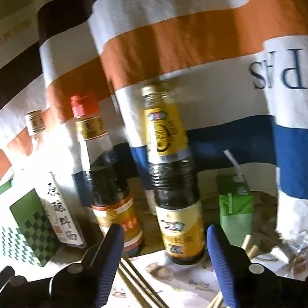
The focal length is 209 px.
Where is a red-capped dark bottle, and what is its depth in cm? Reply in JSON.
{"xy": [105, 184], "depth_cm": 28.3}
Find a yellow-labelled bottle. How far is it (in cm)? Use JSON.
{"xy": [173, 184], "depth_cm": 24.3}
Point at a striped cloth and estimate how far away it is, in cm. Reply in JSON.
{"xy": [200, 31], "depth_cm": 20.0}
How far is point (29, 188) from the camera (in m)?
0.335
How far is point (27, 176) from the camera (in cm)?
41.6
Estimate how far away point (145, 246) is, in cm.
34.4
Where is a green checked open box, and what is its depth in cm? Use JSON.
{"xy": [20, 228], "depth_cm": 28.0}
